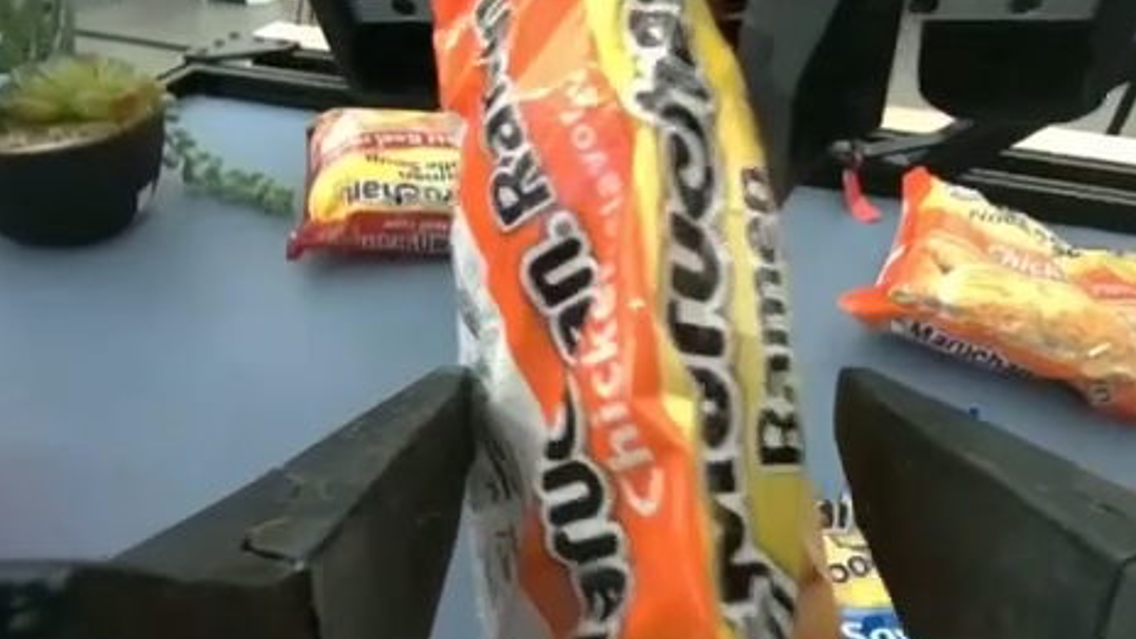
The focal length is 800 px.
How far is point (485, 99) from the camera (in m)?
0.103
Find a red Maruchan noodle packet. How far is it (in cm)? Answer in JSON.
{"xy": [657, 593], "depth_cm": 7.5}
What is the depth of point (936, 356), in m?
0.363
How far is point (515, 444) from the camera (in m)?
0.091
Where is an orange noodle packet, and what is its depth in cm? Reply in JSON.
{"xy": [1036, 307], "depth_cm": 33.6}
